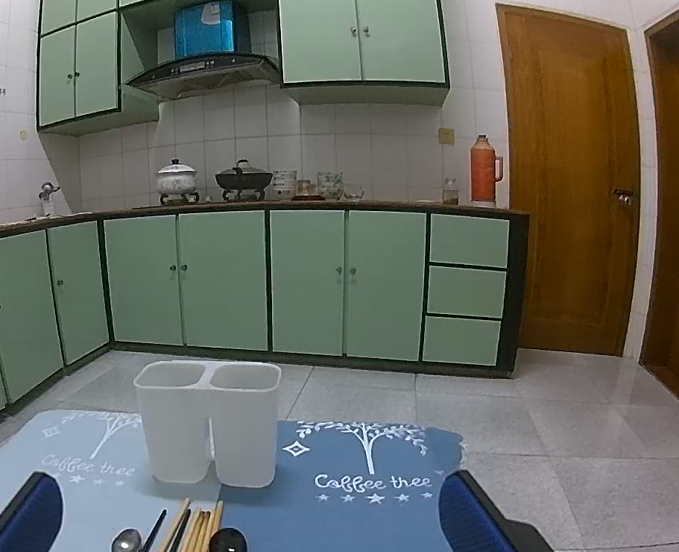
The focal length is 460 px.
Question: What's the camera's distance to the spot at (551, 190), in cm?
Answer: Somewhere near 240.6 centimeters.

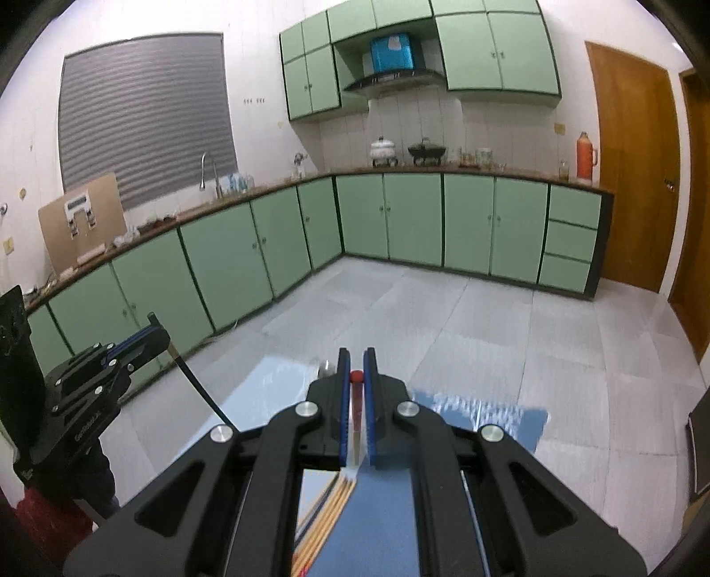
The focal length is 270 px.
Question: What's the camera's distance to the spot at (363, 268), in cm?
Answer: Somewhere near 224.4 centimeters.

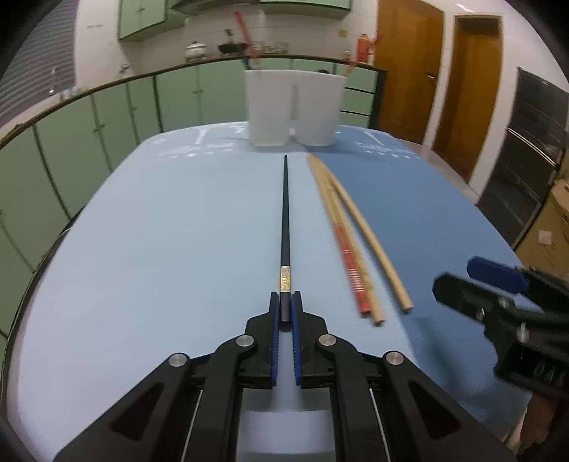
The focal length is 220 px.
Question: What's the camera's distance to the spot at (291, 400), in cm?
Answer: Somewhere near 9.0 centimeters.

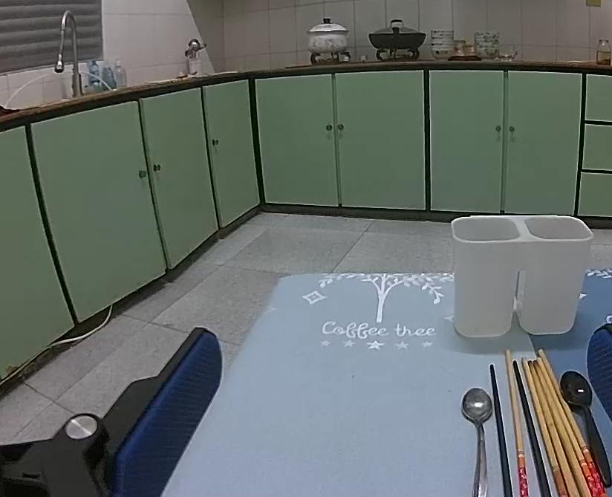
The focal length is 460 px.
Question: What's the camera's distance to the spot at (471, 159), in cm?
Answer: Somewhere near 198.3 centimeters.

